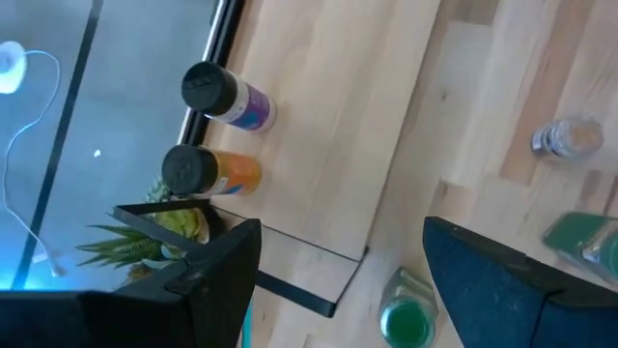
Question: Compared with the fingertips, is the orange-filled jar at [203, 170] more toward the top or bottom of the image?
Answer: Top.

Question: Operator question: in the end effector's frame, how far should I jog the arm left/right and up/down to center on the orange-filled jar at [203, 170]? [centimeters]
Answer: 10.3 cm left, then 3.1 cm down.

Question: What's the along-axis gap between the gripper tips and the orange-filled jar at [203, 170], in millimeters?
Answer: 157 mm.

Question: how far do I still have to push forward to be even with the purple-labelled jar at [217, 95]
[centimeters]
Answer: 17.5 cm.

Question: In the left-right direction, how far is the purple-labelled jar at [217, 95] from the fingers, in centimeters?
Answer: 9.0 cm left.

